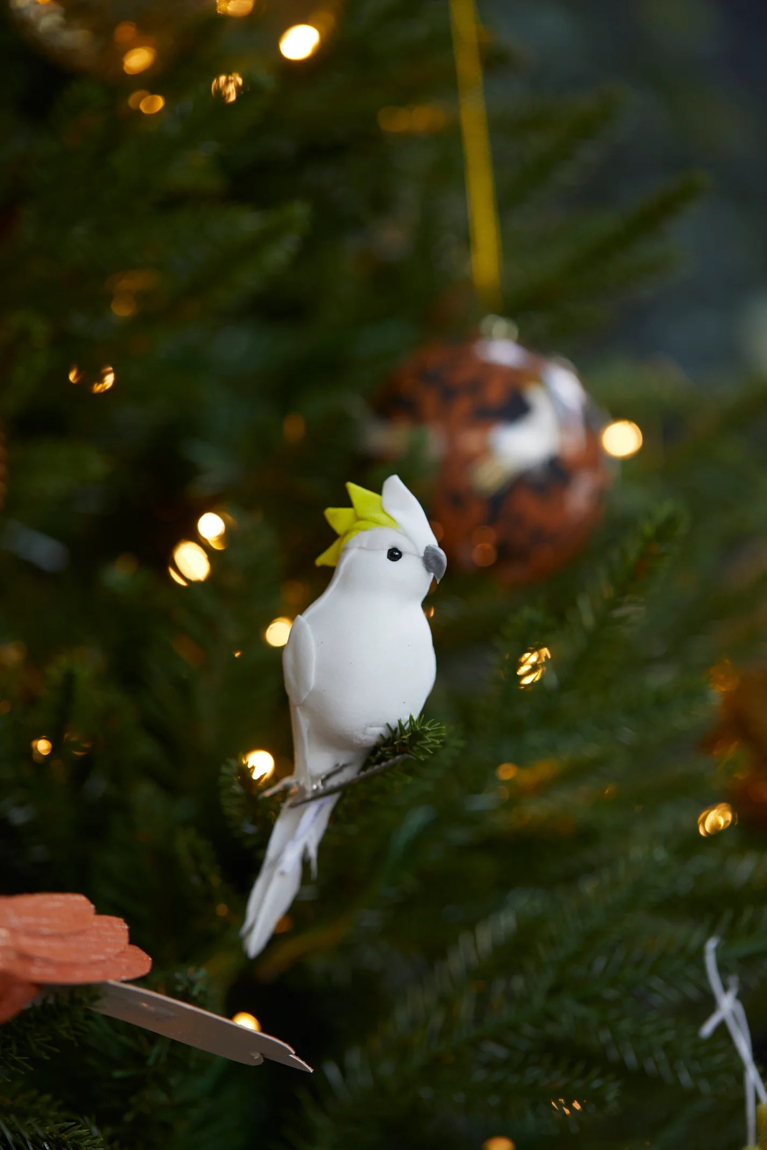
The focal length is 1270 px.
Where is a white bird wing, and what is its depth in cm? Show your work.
Pixel: (299, 691)
Opposite edges: (299, 615), (300, 782)
Span in the image = √((300 − 299)² + (782 − 615)²) = 167 px
True span ≈ 4.9 cm
Distance from the camera = focal length × true span / span in the image = 1270 × 4.9 / 167 = 37.3 cm
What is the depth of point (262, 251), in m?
0.596
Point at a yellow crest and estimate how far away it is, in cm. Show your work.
Pixel: (353, 521)
Opposite edges: (316, 565), (376, 494)
Span in the image = √((376 − 316)² + (565 − 494)²) = 93 px
True span ≈ 2.9 cm
Distance from the camera = focal length × true span / span in the image = 1270 × 2.9 / 93 = 39.6 cm
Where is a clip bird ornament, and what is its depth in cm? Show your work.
Pixel: (348, 675)
Opposite edges: (255, 955), (407, 489)
Span in the image = √((407 − 255)² + (955 − 489)²) = 490 px
True span ≈ 14.6 cm
Distance from the camera = focal length × true span / span in the image = 1270 × 14.6 / 490 = 37.8 cm
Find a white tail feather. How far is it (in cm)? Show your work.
Pixel: (284, 869)
Opposite edges: (246, 952), (318, 799)
Span in the image = √((318 − 246)² + (952 − 799)²) = 169 px
True span ≈ 5.2 cm
Distance from the camera = focal length × true span / span in the image = 1270 × 5.2 / 169 = 39.1 cm
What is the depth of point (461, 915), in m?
0.582
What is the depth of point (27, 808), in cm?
50.4
